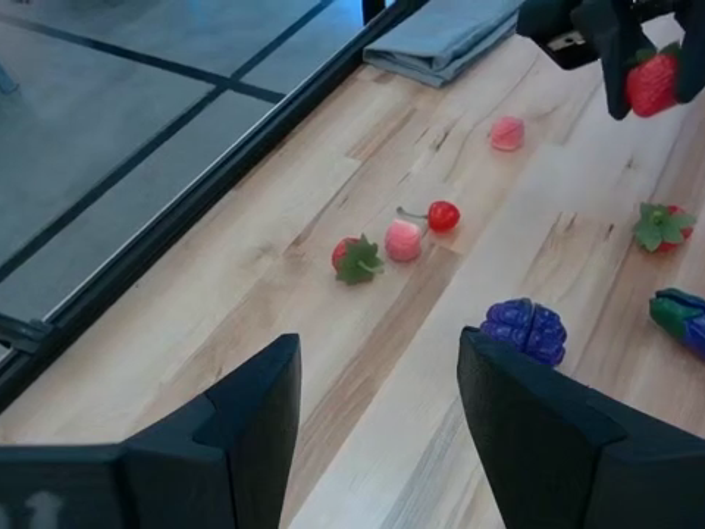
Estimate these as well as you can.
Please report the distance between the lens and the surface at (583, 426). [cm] 6.3 centimetres
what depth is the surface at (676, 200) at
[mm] 373 millimetres
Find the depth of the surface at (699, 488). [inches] 1.7 inches
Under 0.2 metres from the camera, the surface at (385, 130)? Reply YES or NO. NO
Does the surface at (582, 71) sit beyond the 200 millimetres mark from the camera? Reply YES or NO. YES
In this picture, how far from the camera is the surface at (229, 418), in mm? 65 millimetres
